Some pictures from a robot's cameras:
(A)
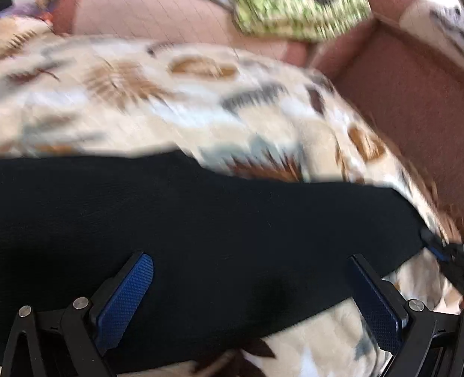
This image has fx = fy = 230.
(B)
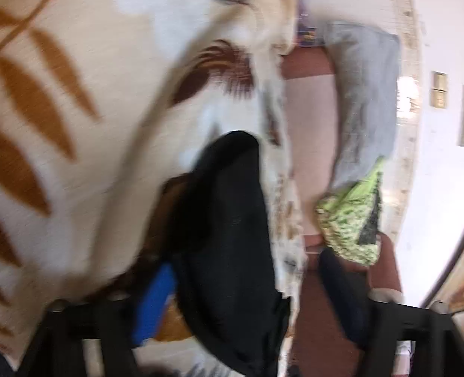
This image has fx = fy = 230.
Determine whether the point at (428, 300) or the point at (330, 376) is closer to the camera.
The point at (330, 376).
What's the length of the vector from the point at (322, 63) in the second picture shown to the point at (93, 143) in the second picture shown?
70.6 centimeters.
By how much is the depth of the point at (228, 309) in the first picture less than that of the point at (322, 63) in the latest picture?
46.0 centimeters.
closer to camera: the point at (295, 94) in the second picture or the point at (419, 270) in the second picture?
The point at (295, 94) in the second picture.
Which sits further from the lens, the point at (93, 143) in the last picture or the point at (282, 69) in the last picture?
The point at (282, 69) in the last picture.
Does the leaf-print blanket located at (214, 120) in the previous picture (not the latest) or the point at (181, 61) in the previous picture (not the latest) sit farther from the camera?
The point at (181, 61) in the previous picture (not the latest).
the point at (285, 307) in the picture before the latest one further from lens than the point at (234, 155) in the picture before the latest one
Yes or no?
No.
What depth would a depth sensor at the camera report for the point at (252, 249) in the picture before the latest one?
15.5 centimeters.
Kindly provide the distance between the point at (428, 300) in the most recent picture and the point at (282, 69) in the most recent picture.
228.1 centimeters.
